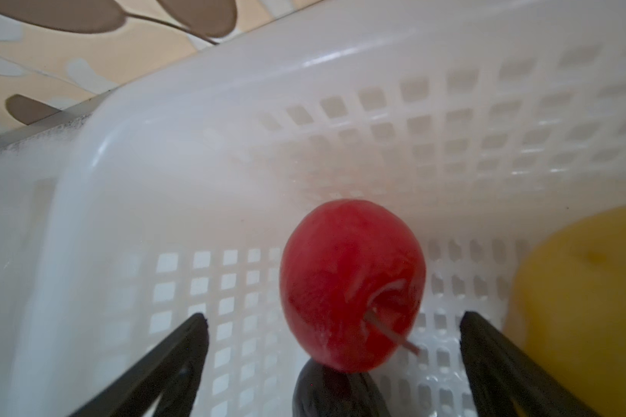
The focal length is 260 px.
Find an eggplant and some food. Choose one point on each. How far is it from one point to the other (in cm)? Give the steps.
Eggplant: pixel (331, 393), depth: about 10.9 cm
Food: pixel (352, 269), depth: about 9.1 cm
Difference across the image: about 5.6 cm
Depth difference = 10.9 - 9.1 = 1.8 cm
Straight-line distance = sqrt(difference across the image^2 + depth difference^2) = sqrt(5.6^2 + 1.8^2) = 5.9 cm
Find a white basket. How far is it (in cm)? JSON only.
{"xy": [476, 93], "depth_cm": 6.2}
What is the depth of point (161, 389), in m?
0.070
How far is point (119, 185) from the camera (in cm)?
8.8
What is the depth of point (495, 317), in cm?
11.9
